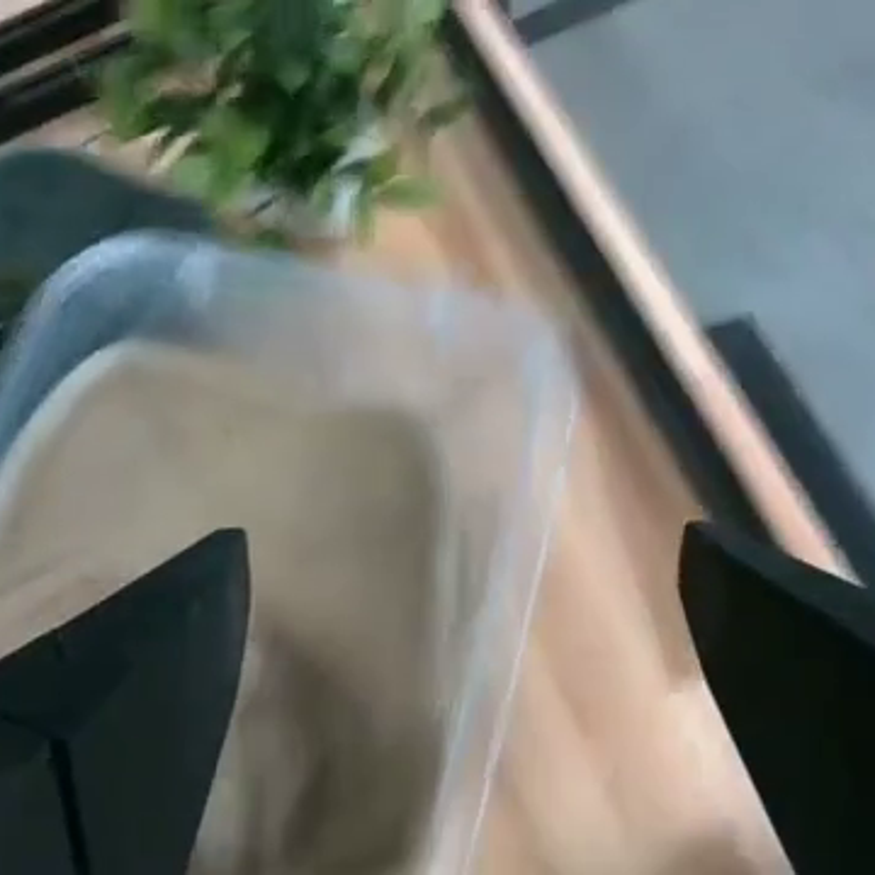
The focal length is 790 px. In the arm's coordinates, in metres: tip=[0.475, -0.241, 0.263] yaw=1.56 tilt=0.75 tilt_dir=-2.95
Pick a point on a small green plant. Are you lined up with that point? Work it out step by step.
Small green plant: at (278, 86)
Going straight down, the gripper lands at: (539, 690)
Error right in the picture ≈ -0.091 m
Error up in the picture ≈ 0.235 m
Picture right, in the arm's axes = (cos(yaw), sin(yaw)) = (cos(1.56), sin(1.56)) = (0.011, 1.000)
Picture up, in the arm's axes = (-sin(yaw), cos(yaw)) = (-1.000, 0.011)
Move = error right · picture right + error up · picture up = -0.091 · (0.011, 1.000) + 0.235 · (-1.000, 0.011) = (-0.236, -0.088) m
Target = tip + move = (0.475, -0.241) + (-0.236, -0.088) = (0.239, -0.329) m
Distance to move = √((-0.236)² + (-0.088)²) = 0.252 m
Lined up (within 0.02 m)? 0.252 ≥ 0.02, so no
